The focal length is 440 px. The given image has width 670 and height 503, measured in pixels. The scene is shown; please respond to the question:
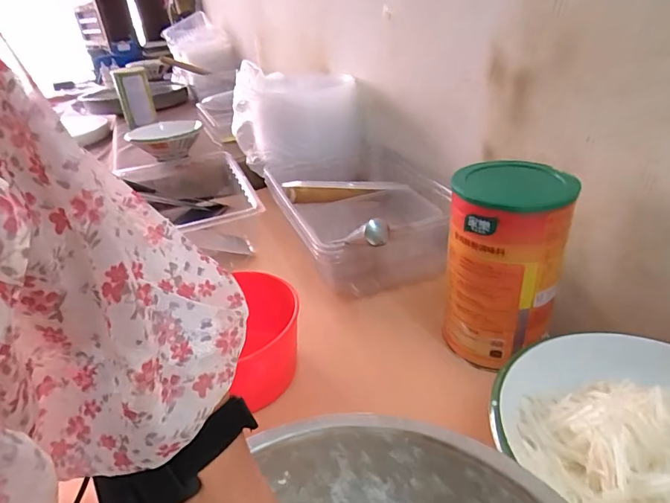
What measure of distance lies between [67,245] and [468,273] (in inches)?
15.89

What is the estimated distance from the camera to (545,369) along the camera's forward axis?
46.0 cm

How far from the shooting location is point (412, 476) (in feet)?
1.210

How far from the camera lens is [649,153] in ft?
1.485

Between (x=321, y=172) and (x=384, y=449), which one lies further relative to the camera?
(x=321, y=172)

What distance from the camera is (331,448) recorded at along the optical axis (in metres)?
0.374

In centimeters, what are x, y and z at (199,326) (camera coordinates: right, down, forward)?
(-7.6, 4.2, 24.9)

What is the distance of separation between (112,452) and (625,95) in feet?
1.762

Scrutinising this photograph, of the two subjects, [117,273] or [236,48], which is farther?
[236,48]

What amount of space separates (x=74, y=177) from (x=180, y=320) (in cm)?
10.0

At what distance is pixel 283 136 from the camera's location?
0.936 m

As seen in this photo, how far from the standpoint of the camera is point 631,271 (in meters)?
0.513

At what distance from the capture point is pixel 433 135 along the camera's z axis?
31.95 inches

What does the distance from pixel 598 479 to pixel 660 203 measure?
0.974ft

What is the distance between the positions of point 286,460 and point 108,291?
0.813 feet

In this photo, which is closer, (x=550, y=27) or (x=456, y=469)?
(x=456, y=469)

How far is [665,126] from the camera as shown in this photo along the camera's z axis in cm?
43.0

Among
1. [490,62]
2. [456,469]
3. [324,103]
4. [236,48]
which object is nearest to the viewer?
[456,469]

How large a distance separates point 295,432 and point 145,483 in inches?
5.50

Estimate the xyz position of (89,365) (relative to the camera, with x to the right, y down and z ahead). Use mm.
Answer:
(-125, 58, 225)

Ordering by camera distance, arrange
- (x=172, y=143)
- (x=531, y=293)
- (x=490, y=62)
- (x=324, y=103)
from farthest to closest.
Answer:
1. (x=172, y=143)
2. (x=324, y=103)
3. (x=490, y=62)
4. (x=531, y=293)

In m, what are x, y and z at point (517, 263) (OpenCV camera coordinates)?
(0.191, 0.012, 0.461)

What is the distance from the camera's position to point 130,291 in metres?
0.193
